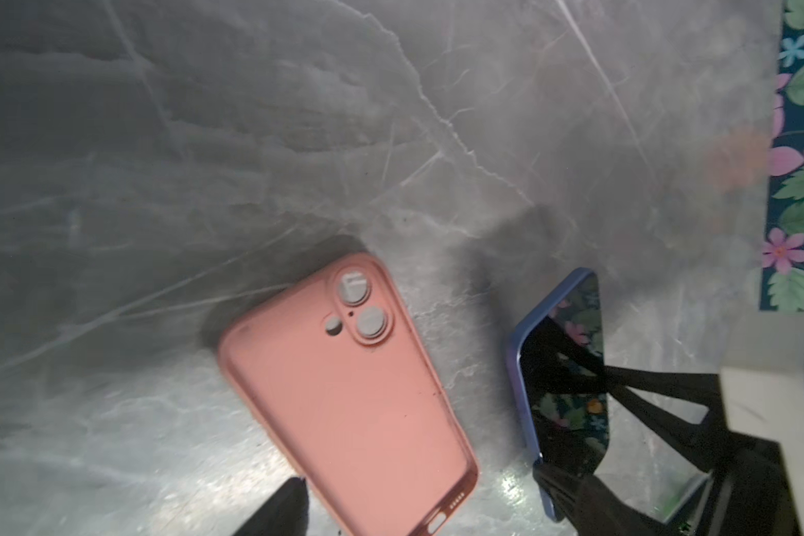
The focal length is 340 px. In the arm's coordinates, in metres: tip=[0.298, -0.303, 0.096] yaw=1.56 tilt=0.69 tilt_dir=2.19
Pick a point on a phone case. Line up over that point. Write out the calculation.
Phone case: at (346, 404)
Going straight down, the gripper lands at: (343, 401)
Error right in the picture ≈ 0.001 m
Error up in the picture ≈ -0.002 m
Picture right, in the arm's axes = (cos(yaw), sin(yaw)) = (cos(1.56), sin(1.56)) = (0.011, 1.000)
Picture up, in the arm's axes = (-sin(yaw), cos(yaw)) = (-1.000, 0.011)
Move = error right * picture right + error up * picture up = 0.001 * (0.011, 1.000) + (-0.002) * (-1.000, 0.011) = (0.002, 0.001) m
Goal = tip + move = (0.298, -0.303) + (0.002, 0.001) = (0.300, -0.302) m
Length of the move = sqrt(0.002^2 + 0.001^2) = 0.002 m
Lined up before the move (within 0.02 m)? 0.002 < 0.02, so yes
